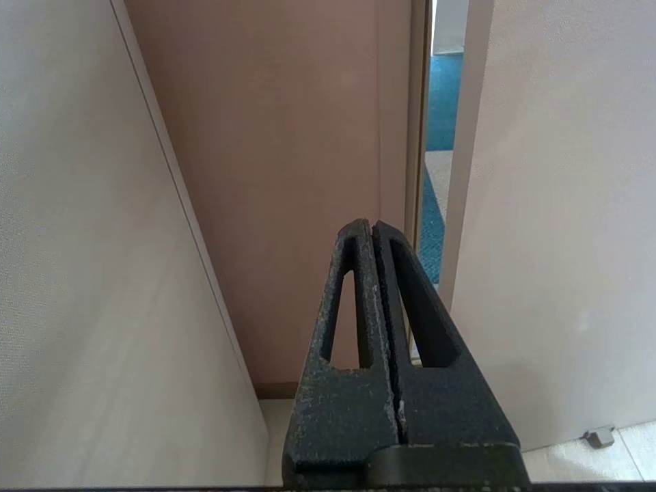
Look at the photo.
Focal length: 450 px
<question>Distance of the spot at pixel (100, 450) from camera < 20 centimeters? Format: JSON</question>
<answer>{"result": false}</answer>
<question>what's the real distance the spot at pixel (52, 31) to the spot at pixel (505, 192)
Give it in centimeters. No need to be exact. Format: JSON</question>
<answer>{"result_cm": 43}</answer>
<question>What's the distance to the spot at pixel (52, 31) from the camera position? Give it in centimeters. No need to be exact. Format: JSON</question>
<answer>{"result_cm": 37}</answer>
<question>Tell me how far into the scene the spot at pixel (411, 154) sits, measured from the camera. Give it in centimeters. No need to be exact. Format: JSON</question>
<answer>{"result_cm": 60}</answer>
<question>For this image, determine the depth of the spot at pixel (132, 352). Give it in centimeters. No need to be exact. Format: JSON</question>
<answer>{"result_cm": 44}</answer>
